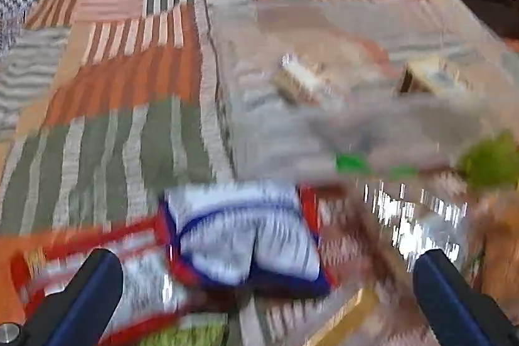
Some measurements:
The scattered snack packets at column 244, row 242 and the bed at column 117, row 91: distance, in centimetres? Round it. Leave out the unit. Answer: 24
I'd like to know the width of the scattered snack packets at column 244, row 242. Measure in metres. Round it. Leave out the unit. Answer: 0.09
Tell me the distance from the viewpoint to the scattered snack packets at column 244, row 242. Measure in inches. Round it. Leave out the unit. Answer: 8
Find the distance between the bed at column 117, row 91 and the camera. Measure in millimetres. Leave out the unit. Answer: 367
